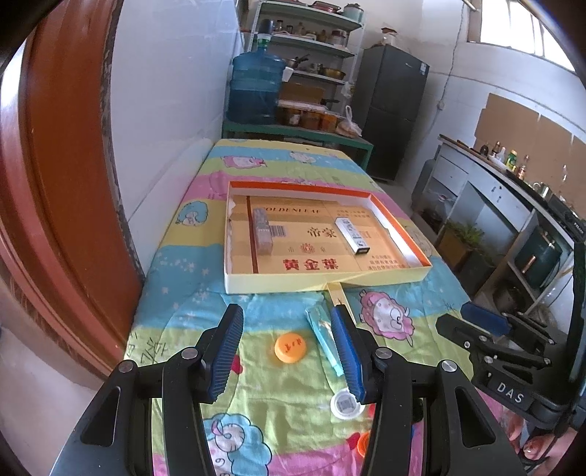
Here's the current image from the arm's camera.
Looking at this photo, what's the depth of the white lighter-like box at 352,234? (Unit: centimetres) 35.3 centimetres.
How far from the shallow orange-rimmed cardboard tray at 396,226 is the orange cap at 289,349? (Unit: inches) 12.1 inches.
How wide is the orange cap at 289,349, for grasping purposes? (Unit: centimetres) 3.2 centimetres.
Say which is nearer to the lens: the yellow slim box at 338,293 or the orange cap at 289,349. The orange cap.
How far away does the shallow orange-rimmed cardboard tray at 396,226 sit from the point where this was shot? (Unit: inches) 15.2 inches.
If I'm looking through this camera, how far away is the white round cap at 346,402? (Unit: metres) 0.170 metres.
